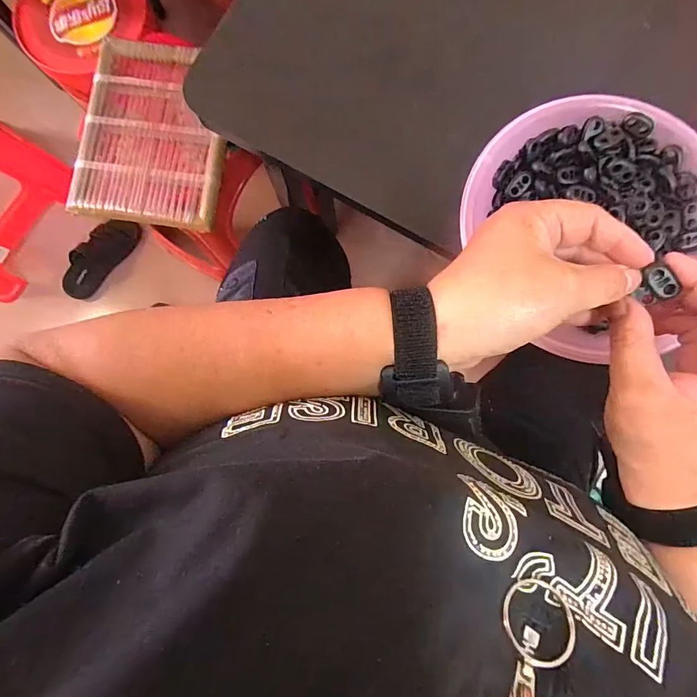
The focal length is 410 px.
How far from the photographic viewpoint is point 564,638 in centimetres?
15.9

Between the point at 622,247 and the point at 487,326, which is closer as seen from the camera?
the point at 487,326

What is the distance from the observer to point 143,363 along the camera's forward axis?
21.1 centimetres

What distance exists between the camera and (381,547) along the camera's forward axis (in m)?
0.14

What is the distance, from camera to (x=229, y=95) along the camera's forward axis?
340 mm

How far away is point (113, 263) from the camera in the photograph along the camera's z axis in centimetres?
107.7

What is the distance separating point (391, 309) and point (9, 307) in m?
1.24

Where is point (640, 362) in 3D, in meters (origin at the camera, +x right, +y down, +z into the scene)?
(0.158, 0.007, 0.220)

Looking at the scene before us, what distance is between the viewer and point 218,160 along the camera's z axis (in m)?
0.65

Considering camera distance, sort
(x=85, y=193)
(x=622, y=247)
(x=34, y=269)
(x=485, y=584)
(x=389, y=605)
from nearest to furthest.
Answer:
(x=389, y=605), (x=485, y=584), (x=622, y=247), (x=85, y=193), (x=34, y=269)

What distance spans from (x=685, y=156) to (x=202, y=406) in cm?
37.7

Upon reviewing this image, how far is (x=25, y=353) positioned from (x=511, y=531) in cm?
24.9

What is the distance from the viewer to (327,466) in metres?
0.15

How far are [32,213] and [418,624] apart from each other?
127.7 cm

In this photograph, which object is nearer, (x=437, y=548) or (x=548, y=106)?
(x=437, y=548)

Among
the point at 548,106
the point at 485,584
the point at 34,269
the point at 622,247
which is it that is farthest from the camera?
the point at 34,269

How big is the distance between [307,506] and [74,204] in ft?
2.32

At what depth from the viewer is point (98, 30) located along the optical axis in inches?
31.32

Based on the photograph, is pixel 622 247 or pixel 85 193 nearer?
pixel 622 247

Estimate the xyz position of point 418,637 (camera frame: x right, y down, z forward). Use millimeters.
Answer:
(23, 97, 137)

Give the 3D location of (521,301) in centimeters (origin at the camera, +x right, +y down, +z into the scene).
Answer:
(8.3, -2.3, 19.6)

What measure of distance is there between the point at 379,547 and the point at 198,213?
2.019 ft

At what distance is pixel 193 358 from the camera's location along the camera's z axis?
212 mm
